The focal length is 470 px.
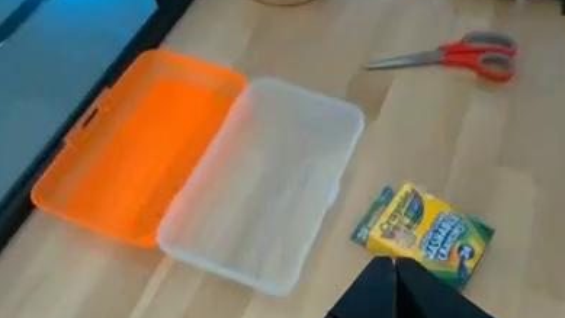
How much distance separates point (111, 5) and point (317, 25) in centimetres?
168.0

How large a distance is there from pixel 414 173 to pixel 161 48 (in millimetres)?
348

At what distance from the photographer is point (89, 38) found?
196.1 centimetres

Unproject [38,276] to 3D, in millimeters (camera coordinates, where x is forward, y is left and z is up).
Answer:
(461, 223, -110)

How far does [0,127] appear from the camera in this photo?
1.735 m

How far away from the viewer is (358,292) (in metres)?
0.081

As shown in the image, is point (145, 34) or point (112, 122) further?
point (145, 34)

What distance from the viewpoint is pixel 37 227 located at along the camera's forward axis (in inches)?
19.34

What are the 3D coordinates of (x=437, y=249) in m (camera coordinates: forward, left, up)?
(0.406, -0.141, -0.081)

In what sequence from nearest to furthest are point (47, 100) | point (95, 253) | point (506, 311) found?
1. point (506, 311)
2. point (95, 253)
3. point (47, 100)

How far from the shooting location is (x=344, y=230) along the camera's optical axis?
457 millimetres

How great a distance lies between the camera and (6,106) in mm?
1787

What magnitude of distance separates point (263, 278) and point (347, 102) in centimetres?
22.8

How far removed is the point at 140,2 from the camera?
2.076 metres

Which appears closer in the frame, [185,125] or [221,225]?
[221,225]

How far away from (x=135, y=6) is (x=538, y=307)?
6.555 feet

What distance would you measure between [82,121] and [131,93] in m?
0.062

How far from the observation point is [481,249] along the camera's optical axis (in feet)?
1.323

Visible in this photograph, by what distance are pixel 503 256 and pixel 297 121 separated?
26.0cm

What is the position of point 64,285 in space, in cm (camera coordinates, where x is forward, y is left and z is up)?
(45.4, 19.8, -11.7)

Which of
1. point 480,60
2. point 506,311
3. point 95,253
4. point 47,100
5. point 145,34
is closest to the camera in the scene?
point 506,311

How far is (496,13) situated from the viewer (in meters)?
0.616

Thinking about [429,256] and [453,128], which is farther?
[453,128]
